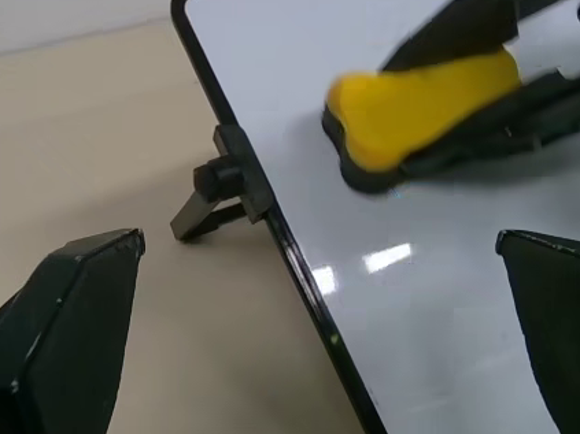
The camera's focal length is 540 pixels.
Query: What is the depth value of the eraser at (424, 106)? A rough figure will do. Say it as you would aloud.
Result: seventeen centimetres
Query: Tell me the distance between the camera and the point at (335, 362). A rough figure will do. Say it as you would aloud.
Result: sixteen centimetres
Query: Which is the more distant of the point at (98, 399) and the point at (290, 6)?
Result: the point at (290, 6)
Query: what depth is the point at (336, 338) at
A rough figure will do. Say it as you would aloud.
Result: sixteen centimetres
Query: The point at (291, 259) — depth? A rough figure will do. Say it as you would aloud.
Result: seventeen centimetres
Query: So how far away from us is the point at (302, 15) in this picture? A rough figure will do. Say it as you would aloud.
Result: twenty-one centimetres
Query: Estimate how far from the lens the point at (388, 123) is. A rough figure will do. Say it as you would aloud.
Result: sixteen centimetres
